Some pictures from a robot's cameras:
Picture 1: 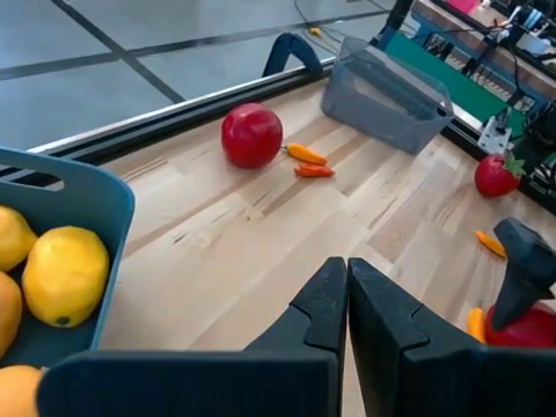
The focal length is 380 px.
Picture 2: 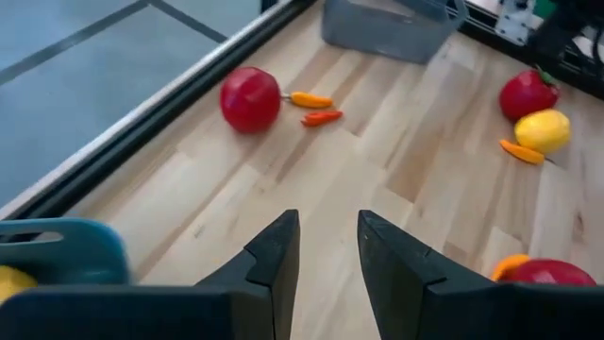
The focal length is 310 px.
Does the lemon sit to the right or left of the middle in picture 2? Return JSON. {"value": "right"}
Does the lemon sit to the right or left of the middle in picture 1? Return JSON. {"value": "left"}
